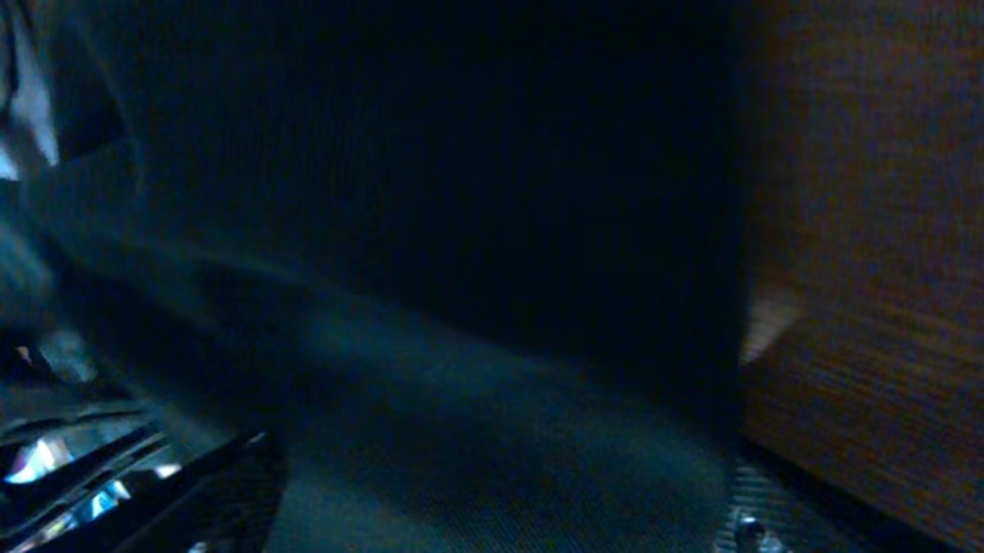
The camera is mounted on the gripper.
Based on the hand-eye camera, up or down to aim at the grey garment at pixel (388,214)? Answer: Up.
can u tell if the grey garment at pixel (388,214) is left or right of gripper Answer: Left.
